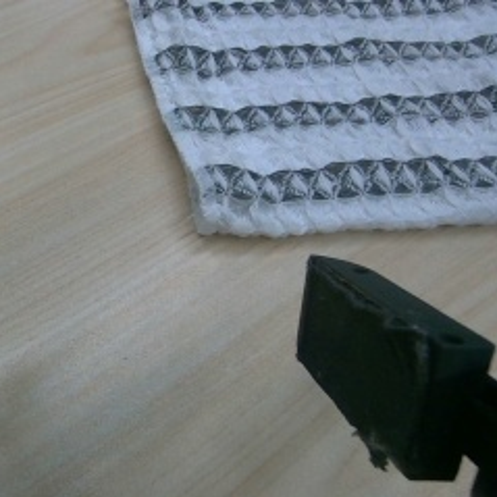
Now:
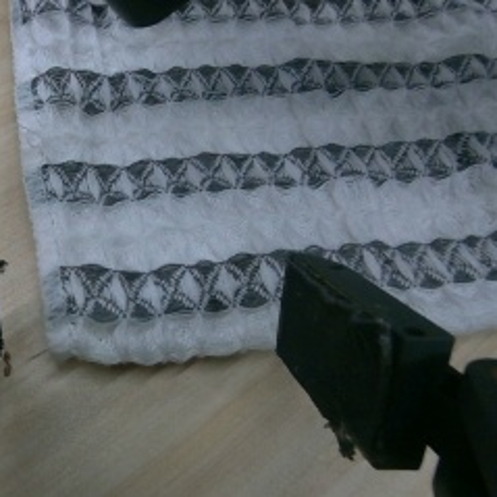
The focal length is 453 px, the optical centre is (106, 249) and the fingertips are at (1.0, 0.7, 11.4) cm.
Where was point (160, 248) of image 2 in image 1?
[270, 162]
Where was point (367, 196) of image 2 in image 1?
[423, 129]
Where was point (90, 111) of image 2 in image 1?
[201, 76]
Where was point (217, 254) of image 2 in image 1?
[314, 164]
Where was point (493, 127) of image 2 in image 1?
out of view
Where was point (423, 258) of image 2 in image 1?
[475, 169]
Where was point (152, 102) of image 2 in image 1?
[248, 70]
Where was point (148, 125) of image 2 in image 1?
[247, 85]
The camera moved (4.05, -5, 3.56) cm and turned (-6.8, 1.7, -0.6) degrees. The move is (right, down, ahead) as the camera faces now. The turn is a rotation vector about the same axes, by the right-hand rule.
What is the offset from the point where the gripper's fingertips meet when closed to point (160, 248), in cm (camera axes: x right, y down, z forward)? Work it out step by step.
Same point in image 1: (270, 162)
Lens distortion: small
Without the rotation = (270, 162) rotated by (6.8, -1.7, 0.6) degrees = (261, 108)
Disparity in y = 108 − 248 = -140 px
Pixels from centre = 108 − 249 = -141 px
Depth = (focal length × move down − pixels from centre × move ahead) / disparity = (453 × (-5) − (-141) × 3.56) / (-140) = (-2265 − (-501.96)) / (-140) = -1763.04 / (-140) = 12.6 cm
Right of the camera = (x − centre x) × depth / focal length = (160 − 106) × 12.6 / 453 = 1.5 cm
Down from the camera = (y − centre y) × depth / focal length = (248 − 249) × 12.6 / 453 = 0.0 cm
From the fingertips = (right, down, depth) − fingertips = (1.5, 0.0, 12.6) − (1.0, 0.7, 11.4) = (0.5, -0.7, 1.2) cm
Would closing now pinch that exact spot? maybe
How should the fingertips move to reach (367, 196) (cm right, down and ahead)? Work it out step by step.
Same point in image 1: (423, 129)
Lens distortion: small
Without the rotation = (423, 129) rotated by (6.8, -1.7, 0.6) degrees = (417, 76)
Disparity in y = 76 − 196 = -120 px
Pixels from centre = 76 − 249 = -173 px
Depth = (focal length × move down − pixels from centre × move ahead) / disparity = (453 × (-5) − (-173) × 3.56) / (-120) = (-2265 − (-615.88)) / (-120) = -1649.12 / (-120) = 13.7 cm
Right of the camera = (x − centre x) × depth / focal length = (367 − 106) × 13.7 / 453 = 7.9 cm
Down from the camera = (y − centre y) × depth / focal length = (196 − 249) × 13.7 / 453 = -1.6 cm
From the fingertips = (right, down, depth) − fingertips = (7.9, -1.6, 13.7) − (1.0, 0.7, 11.4) = (6.9, -2.3, 2.3) cm
Would closing now pinch that exact spot? no
